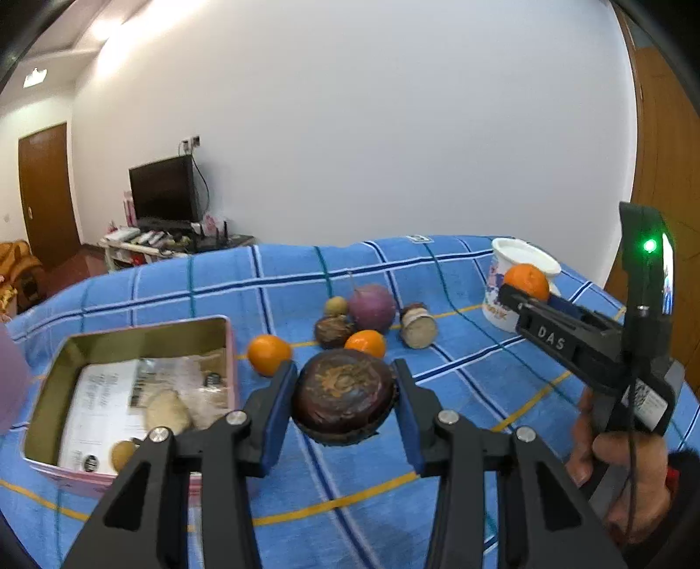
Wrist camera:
<question>Any idea how far the mangosteen at pixel (x=344, y=396) is from the blue checked cloth at pixel (x=460, y=372)?
1. 10.6 cm
2. 18.4 cm
3. 6.1 cm</question>
<answer>2.</answer>
<question>To grasp the mangosteen, what opening width is needed?
1. 6.3 cm
2. 3.8 cm
3. 10.6 cm</question>
<answer>2.</answer>
<question>Is the blue checked cloth farther from the camera than the mangosteen, or is it the other way around?
1. the mangosteen
2. the blue checked cloth</question>
<answer>2.</answer>
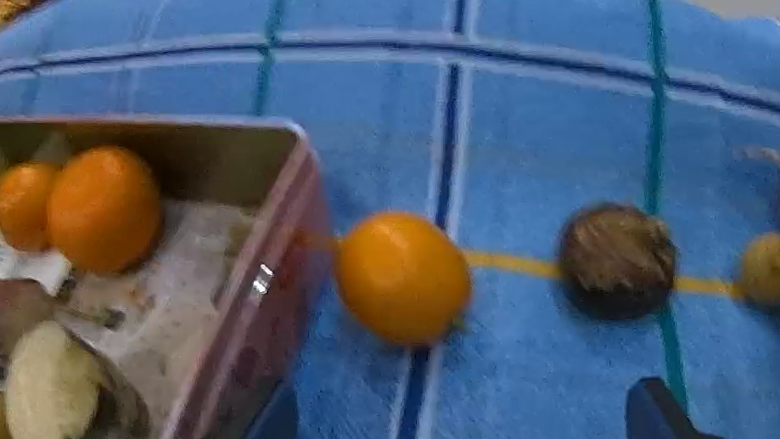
<question>Any idea how far the open pink tin at pixel (x=272, y=298) is from the dark brown rough ball at pixel (x=617, y=260)?
1. 16.1 cm
2. 42.5 cm
3. 26.1 cm
4. 9.9 cm</question>
<answer>4.</answer>
<question>Is the small yellowish fruit farther from the camera than the open pink tin, or is it the other way around?
1. the small yellowish fruit
2. the open pink tin</question>
<answer>1.</answer>
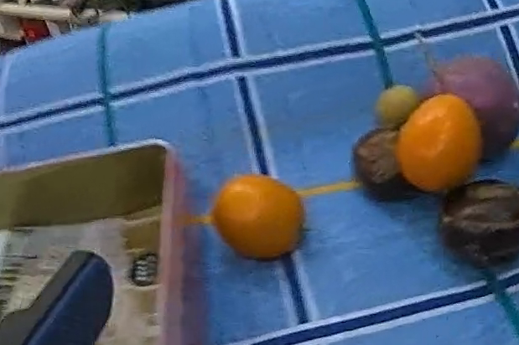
<question>Any idea how far the purple fruit at pixel (x=484, y=91) is from the lone orange at pixel (x=257, y=214)?
1. 7.3 cm
2. 11.6 cm</question>
<answer>2.</answer>
